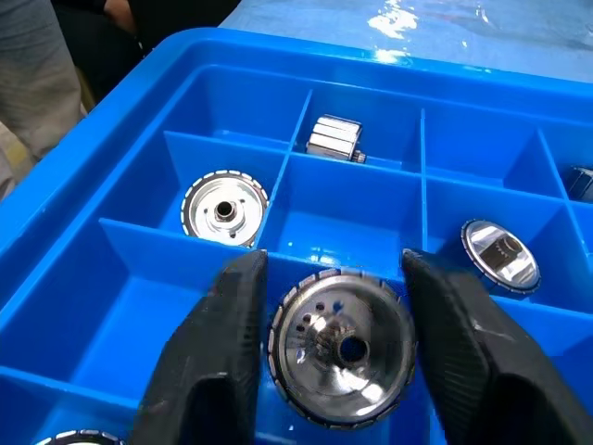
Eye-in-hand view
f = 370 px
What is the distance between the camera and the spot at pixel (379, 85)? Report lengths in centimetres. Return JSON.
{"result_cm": 16.4}
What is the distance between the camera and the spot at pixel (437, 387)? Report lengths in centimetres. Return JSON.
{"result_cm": 7.7}
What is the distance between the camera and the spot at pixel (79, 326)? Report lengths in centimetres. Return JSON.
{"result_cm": 12.1}
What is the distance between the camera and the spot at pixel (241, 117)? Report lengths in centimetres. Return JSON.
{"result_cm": 19.1}
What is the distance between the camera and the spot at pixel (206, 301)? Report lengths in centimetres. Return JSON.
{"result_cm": 7.4}
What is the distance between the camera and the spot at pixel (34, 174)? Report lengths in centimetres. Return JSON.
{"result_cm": 10.9}
